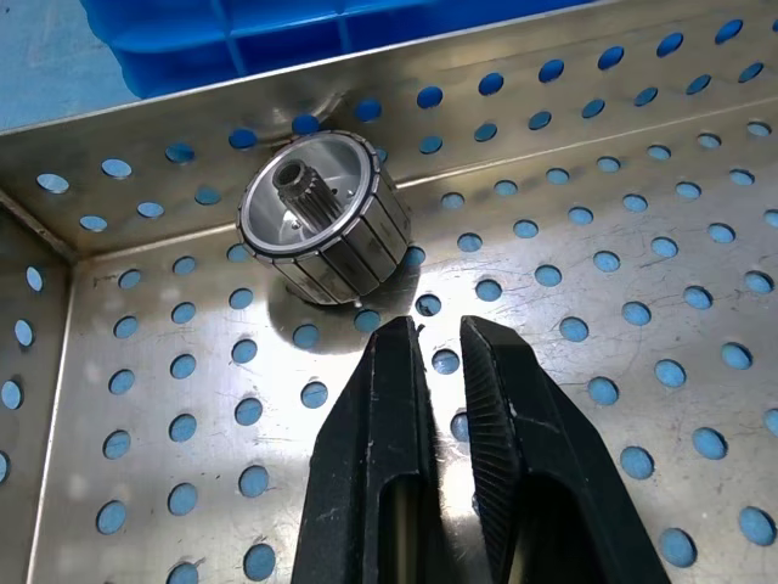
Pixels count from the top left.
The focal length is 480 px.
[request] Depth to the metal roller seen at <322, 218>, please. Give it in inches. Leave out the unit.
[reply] 3.9
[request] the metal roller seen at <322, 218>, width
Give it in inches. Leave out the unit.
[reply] 1.4
